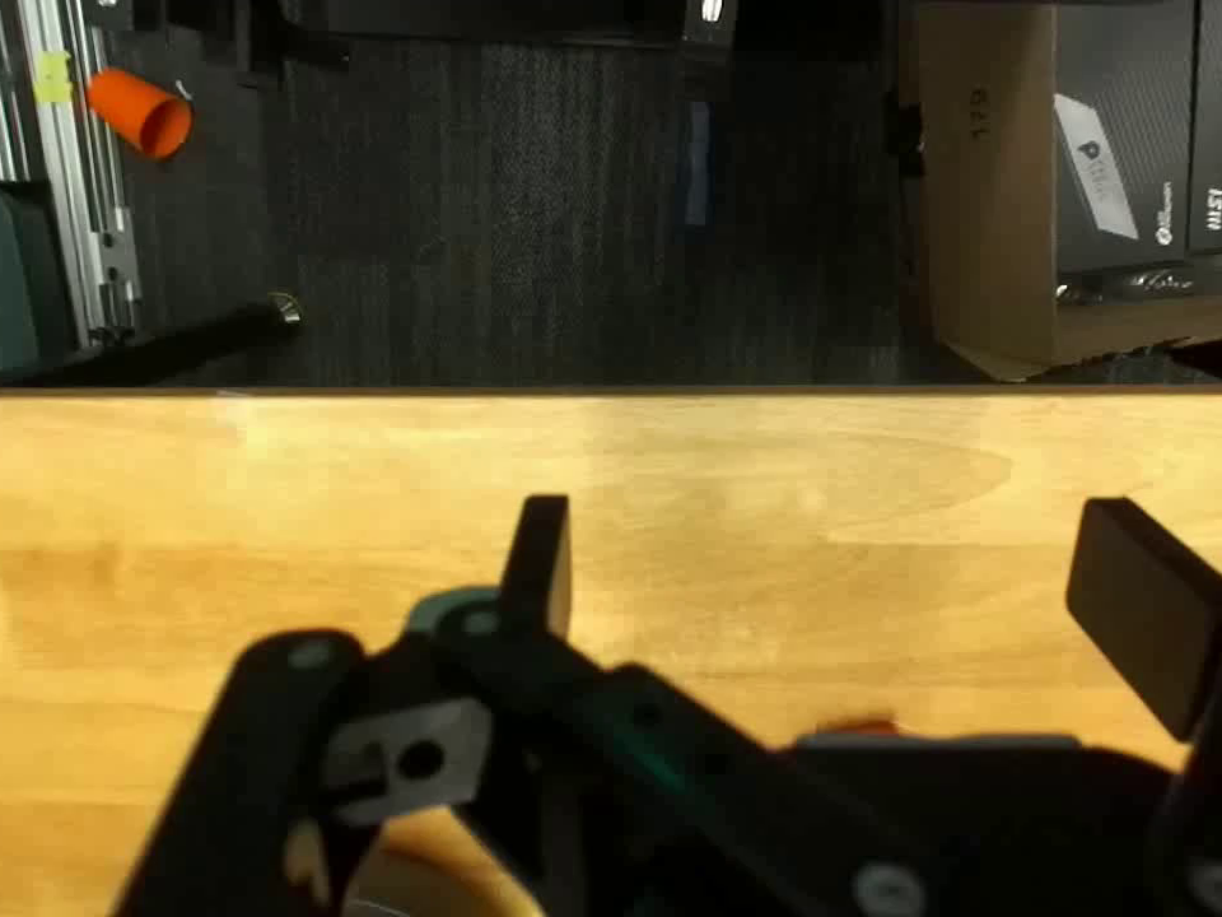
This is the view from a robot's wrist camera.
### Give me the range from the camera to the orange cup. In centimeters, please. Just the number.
103.1

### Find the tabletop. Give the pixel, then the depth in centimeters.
732,473, 42.8 cm

